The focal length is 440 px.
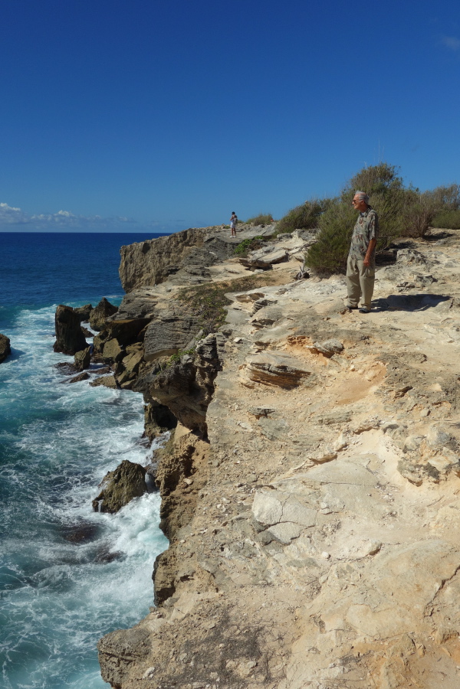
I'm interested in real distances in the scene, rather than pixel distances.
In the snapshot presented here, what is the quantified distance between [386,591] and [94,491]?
10.9 metres

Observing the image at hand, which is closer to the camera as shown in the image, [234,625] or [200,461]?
[234,625]

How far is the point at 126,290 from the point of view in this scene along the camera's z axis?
99.6 feet

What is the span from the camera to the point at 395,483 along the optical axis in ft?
13.9

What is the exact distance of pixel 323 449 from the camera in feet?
17.0

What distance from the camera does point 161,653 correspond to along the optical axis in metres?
3.29

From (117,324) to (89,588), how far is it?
13.0 m

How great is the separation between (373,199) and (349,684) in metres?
14.4

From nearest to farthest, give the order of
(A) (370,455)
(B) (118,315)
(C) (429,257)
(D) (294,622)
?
(D) (294,622), (A) (370,455), (C) (429,257), (B) (118,315)

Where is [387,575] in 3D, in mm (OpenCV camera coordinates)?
(1135, 1665, 3152)

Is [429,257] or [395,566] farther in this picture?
[429,257]

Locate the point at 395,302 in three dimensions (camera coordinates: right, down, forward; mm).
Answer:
(3365, -863, 8875)

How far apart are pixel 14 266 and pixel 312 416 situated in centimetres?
7327

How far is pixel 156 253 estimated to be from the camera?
28.6m

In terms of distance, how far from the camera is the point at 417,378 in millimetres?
5586

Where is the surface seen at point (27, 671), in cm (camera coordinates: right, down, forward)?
(-340, 548, 733)

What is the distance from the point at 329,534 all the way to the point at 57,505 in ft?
32.9

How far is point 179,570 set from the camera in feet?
14.3

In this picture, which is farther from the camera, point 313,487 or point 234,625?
point 313,487

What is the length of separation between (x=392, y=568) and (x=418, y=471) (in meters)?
1.19

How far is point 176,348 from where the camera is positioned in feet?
48.6

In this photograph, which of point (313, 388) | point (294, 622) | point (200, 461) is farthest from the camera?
point (200, 461)

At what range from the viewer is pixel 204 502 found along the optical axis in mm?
4973
